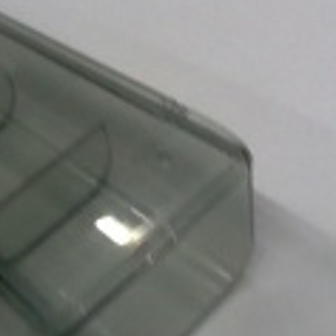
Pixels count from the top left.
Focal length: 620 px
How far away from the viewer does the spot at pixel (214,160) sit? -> 6.5in
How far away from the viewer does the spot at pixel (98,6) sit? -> 11.9in
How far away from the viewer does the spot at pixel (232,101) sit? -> 9.5in
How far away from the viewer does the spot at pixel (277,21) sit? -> 10.6in
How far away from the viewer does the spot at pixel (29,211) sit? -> 8.4in
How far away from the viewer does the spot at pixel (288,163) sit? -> 8.5in
